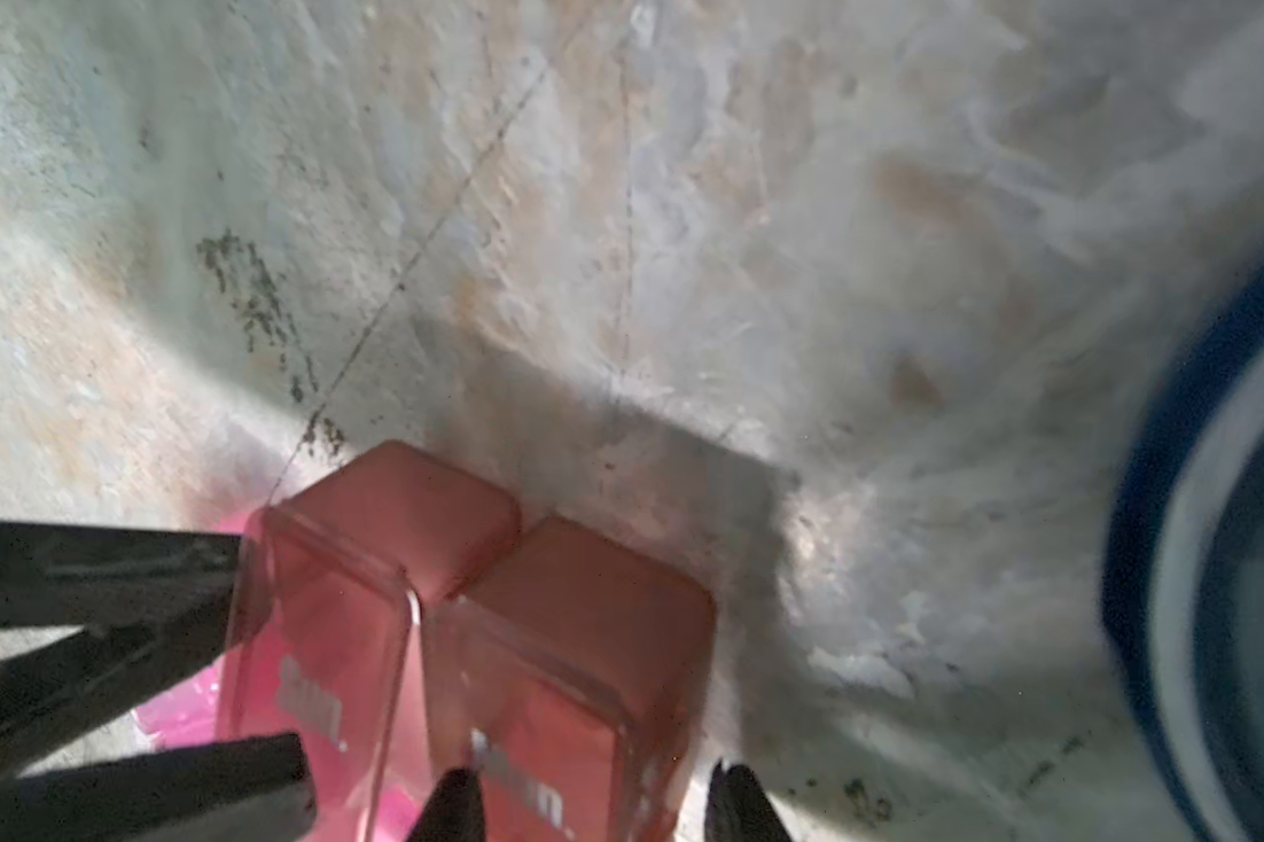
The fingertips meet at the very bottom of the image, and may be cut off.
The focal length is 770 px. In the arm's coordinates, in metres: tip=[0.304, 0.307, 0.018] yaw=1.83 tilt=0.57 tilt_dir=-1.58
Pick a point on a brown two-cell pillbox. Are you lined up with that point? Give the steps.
Brown two-cell pillbox: pixel (566, 644)
Spot straight below the gripper: (582, 809)
Gap right in the picture: about -0.001 m
Gap up in the picture: about 0.025 m
Picture right, in the arm's axes = (cos(yaw), sin(yaw)) = (cos(1.83), sin(1.83)) = (-0.256, 0.967)
Picture up, in the arm's axes = (-sin(yaw), cos(yaw)) = (-0.967, -0.256)
Move = gap right * picture right + gap up * picture up = -0.001 * (-0.256, 0.967) + 0.025 * (-0.967, -0.256) = (-0.024, -0.007) m
Goal = tip + move = (0.304, 0.307) + (-0.024, -0.007) = (0.280, 0.300) m
Distance to move = sqrt((-0.024)^2 + (-0.007)^2) = 0.025 m
Lined up (within 0.02 m)? 0.025 >= 0.02, so no
